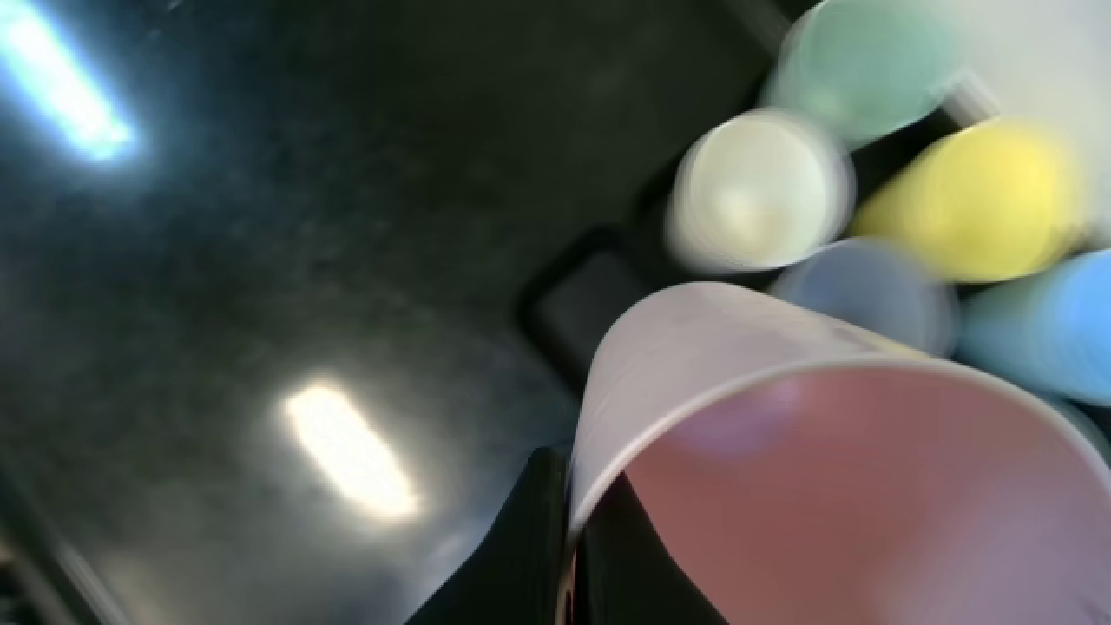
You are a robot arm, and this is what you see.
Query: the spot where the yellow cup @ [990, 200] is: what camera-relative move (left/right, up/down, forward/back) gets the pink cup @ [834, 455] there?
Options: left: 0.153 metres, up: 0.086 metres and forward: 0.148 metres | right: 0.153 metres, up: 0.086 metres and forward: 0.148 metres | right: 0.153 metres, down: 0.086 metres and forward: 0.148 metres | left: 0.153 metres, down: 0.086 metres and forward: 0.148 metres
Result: right: 0.153 metres, up: 0.086 metres and forward: 0.148 metres
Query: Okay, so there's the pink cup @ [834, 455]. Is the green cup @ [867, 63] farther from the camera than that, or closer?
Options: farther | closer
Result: farther
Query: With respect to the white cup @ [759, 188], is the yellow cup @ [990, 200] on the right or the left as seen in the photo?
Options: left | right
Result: right
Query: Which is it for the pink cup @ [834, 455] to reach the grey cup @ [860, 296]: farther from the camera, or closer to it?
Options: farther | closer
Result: farther
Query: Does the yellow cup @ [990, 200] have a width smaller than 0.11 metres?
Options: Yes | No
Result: Yes
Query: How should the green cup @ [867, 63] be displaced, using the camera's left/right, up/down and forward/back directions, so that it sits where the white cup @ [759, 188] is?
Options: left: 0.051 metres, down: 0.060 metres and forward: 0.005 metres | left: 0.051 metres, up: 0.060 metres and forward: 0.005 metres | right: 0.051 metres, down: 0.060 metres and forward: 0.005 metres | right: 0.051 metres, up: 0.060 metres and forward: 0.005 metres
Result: left: 0.051 metres, down: 0.060 metres and forward: 0.005 metres
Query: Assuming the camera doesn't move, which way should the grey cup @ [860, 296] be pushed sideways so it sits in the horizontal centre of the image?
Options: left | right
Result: left
